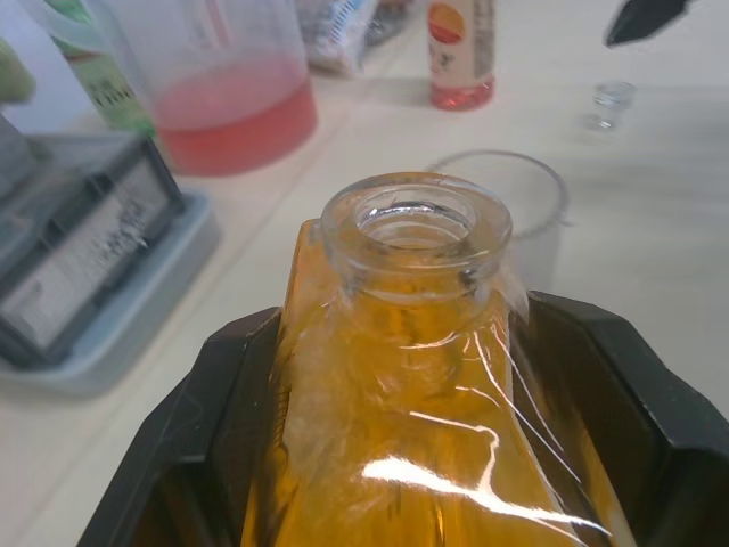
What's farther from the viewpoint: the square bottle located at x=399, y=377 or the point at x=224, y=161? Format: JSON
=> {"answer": "point at x=224, y=161"}
